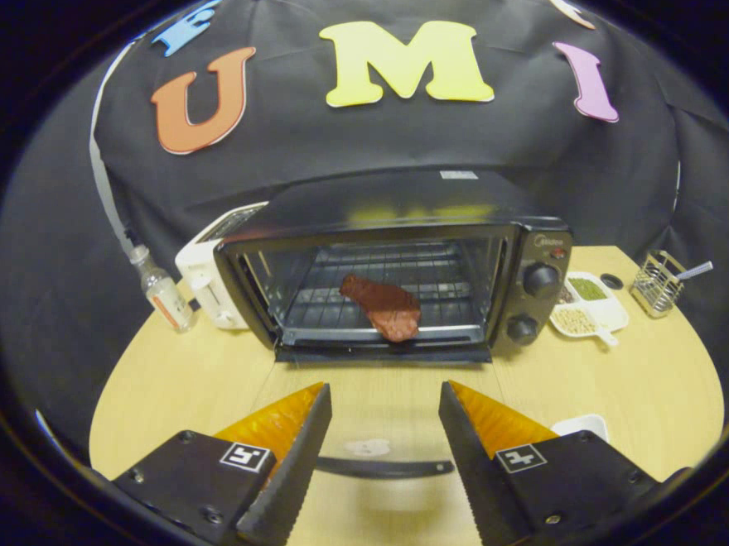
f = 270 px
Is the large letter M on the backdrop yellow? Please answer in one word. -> Yes
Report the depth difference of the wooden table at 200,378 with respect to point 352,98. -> Estimated -0.126 meters.
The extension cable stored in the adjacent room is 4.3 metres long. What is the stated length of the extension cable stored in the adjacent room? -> 4.3 metres
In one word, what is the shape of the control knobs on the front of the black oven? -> Round
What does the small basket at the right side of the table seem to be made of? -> The basket seems to be made of metal wire.
